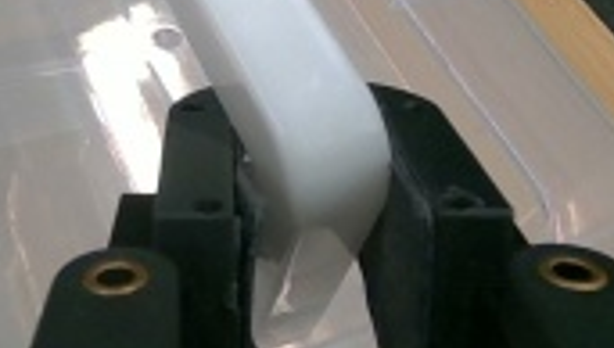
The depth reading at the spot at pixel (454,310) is 8.2 cm.
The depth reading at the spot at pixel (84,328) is 6.5 cm.
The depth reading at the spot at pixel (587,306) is 7.2 cm.
